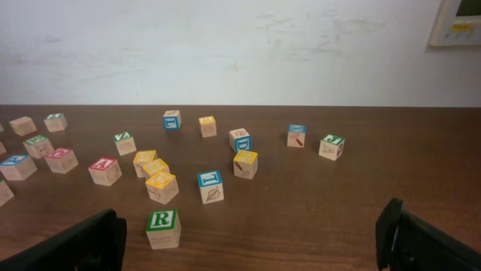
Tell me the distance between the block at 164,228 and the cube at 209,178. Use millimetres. Roughly 92 millimetres in a straight line.
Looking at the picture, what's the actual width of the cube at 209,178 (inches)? I'd say 1.1 inches.
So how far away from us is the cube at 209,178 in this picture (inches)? That's 13.3 inches.
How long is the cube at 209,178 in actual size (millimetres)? Looks like 42 millimetres.
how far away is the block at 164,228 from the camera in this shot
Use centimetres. It's 26.8 centimetres away.
